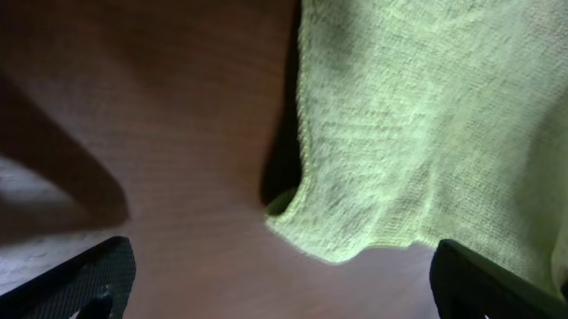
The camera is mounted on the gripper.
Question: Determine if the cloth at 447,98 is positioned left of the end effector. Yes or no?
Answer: no

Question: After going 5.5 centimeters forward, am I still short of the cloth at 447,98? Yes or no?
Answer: yes

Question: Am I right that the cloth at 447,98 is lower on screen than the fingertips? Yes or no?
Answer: no

